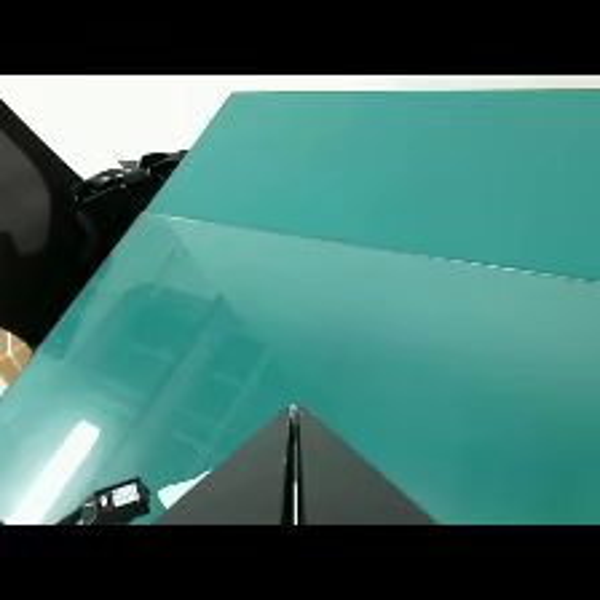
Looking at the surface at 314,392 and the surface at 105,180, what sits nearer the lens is the surface at 314,392.
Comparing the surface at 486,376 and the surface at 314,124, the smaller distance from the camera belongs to the surface at 486,376.
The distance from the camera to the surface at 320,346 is 76.9 centimetres.
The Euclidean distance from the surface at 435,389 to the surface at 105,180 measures 114.4 centimetres.
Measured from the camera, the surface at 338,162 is 96.2 centimetres away.
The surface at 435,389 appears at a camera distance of 67.0 centimetres.
